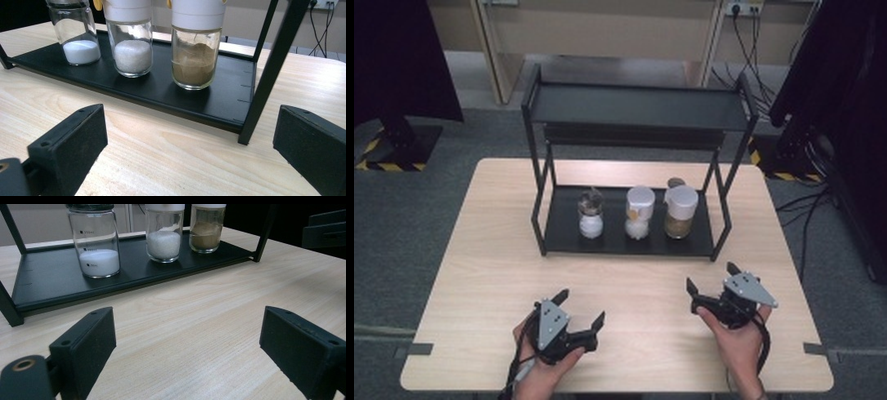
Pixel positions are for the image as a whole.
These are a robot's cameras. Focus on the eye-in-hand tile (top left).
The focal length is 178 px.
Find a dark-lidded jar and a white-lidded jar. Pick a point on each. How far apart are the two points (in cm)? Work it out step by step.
Dark-lidded jar: pixel (76, 34), depth: about 26.6 cm
White-lidded jar: pixel (130, 40), depth: about 22.8 cm
Offset across the image: about 9.2 cm
Depth offset = 26.6 - 22.8 = 3.8 cm
Total distance = sqrt(offset across the image^2 + depth offset^2) = sqrt(9.2^2 + 3.8^2) = 10.0 cm
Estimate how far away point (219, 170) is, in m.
0.16
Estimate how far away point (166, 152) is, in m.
0.17
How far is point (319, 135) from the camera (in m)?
0.07
